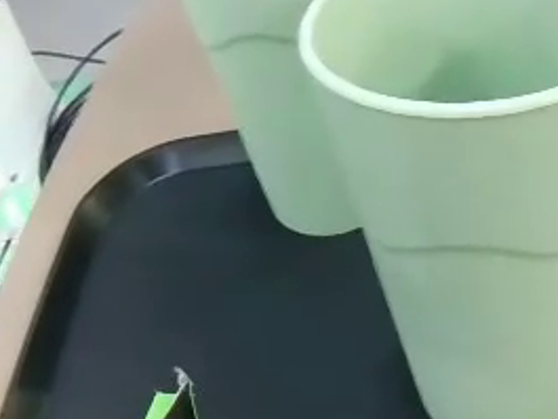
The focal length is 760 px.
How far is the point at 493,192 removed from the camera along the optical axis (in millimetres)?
160

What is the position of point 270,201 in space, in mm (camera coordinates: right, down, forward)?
(-4, -4, 367)

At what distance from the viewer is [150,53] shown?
21.44 inches

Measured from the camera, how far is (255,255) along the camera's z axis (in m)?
0.36

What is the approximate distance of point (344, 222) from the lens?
0.35m

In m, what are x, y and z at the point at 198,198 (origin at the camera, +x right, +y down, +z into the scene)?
(-0.042, -0.005, 0.402)

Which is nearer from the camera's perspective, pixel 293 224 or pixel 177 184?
pixel 293 224

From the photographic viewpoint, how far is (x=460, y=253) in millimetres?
178

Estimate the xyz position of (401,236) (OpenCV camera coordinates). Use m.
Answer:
(0.030, 0.007, 0.186)

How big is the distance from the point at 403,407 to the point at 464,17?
0.477 feet

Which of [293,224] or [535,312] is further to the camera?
[293,224]

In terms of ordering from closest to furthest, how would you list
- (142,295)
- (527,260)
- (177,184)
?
(527,260), (142,295), (177,184)

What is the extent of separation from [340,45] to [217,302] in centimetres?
17.3

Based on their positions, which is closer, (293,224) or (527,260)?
(527,260)

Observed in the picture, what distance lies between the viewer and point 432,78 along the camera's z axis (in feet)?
0.75

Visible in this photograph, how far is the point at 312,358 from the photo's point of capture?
1.005ft

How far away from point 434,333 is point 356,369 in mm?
88

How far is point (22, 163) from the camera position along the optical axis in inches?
26.99

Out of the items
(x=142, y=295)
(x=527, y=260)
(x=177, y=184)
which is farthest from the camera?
(x=177, y=184)

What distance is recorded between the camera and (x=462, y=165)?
15.6cm

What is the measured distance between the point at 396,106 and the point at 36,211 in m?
0.33

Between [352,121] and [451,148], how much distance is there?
0.02 meters

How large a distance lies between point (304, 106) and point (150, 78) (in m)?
0.24
